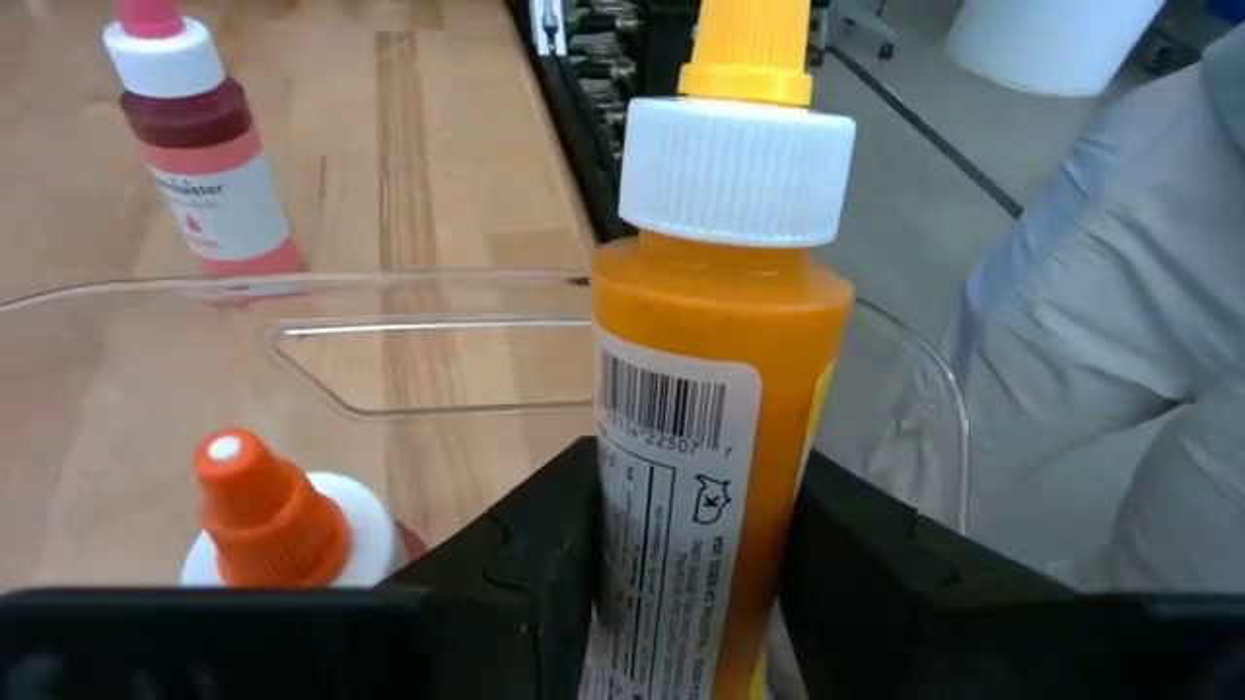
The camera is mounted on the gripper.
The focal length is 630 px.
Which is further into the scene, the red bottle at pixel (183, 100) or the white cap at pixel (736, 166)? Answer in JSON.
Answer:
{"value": "red bottle"}
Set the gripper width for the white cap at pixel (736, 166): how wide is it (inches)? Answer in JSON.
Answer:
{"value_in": 0.6}
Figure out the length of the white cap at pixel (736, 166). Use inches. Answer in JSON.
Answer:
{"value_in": 1.0}
